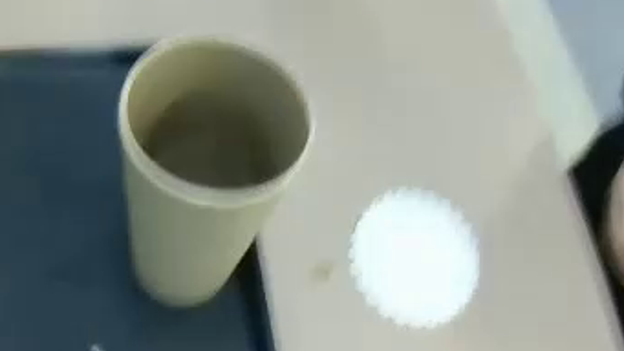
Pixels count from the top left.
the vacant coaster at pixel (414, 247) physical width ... 100 millimetres
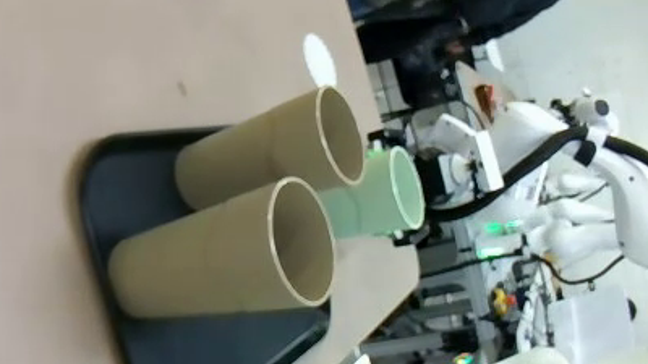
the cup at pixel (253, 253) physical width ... 71 millimetres
